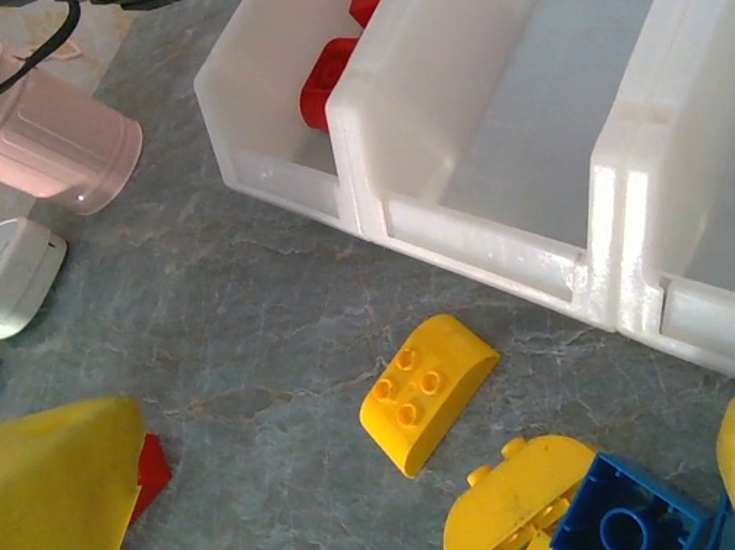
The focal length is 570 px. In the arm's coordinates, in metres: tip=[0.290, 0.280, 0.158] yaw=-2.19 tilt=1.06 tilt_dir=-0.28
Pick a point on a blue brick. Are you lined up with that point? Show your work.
Blue brick: pixel (624, 518)
Where the gripper would land if it went straight down: (604, 470)
Offset right in the picture ≈ 0.002 m
Offset up in the picture ≈ -0.013 m
Picture right, in the arm's axes = (cos(yaw), sin(yaw)) = (cos(-2.19), sin(-2.19)) = (-0.580, -0.814)
Picture up, in the arm's axes = (-sin(yaw), cos(yaw)) = (0.814, -0.580)
Move = offset right × picture right + offset up × picture up = 0.002 × (-0.580, -0.814) + (-0.013) × (0.814, -0.580) = (-0.012, 0.006) m
Goal = tip + move = (0.290, 0.280) + (-0.012, 0.006) = (0.278, 0.286) m
Length of the move = √((-0.012)² + 0.006²) = 0.013 m
Lined up (within 0.02 m)? 0.013 < 0.02, so yes
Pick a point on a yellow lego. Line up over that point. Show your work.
Yellow lego: pixel (445, 362)
Where the gripper would land if it went straight down: (604, 470)
Offset right in the picture ≈ -0.066 m
Offset up in the picture ≈ 0.045 m
Picture right, in the arm's axes = (cos(yaw), sin(yaw)) = (cos(-2.19), sin(-2.19)) = (-0.580, -0.814)
Picture up, in the arm's axes = (-sin(yaw), cos(yaw)) = (0.814, -0.580)
Move = offset right × picture right + offset up × picture up = -0.066 × (-0.580, -0.814) + 0.045 × (0.814, -0.580) = (0.075, 0.028) m
Goal = tip + move = (0.290, 0.280) + (0.075, 0.028) = (0.365, 0.308) m
Length of the move = √(0.075² + 0.028²) = 0.080 m
Already lined up (within 0.02 m)? 0.080 ≥ 0.02, so no
